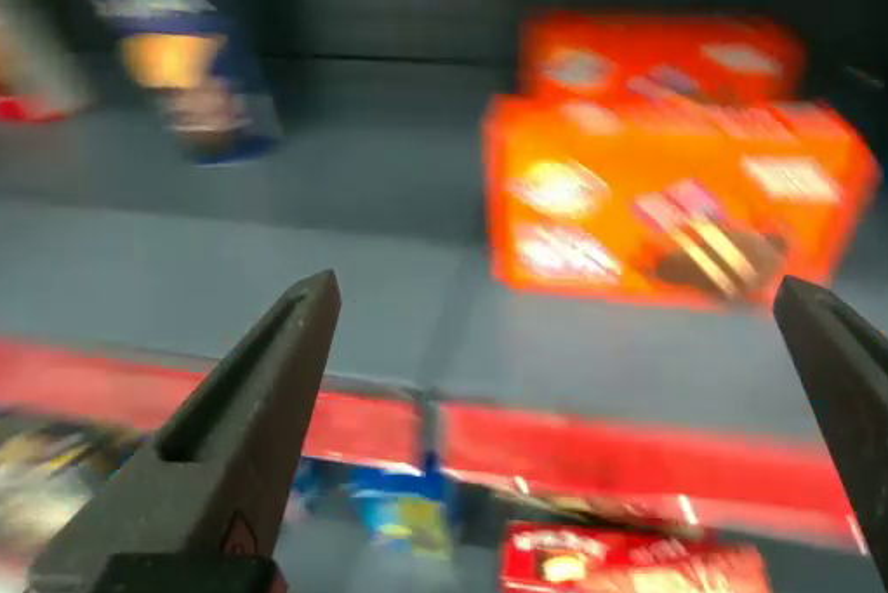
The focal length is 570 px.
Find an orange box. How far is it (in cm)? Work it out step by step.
Location: (668, 204)
Endpoints: (677, 301), (682, 106)
Apparent size = sqrt((682 - 677)**2 + (301 - 106)**2) = 195 px
True size ~ 11.0 cm
Distance from the camera = focal length * true size / apparent size = 570 * 11.0 / 195 = 32.2 cm
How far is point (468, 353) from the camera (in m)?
0.317
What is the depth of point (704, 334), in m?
0.322
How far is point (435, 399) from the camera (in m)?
0.300
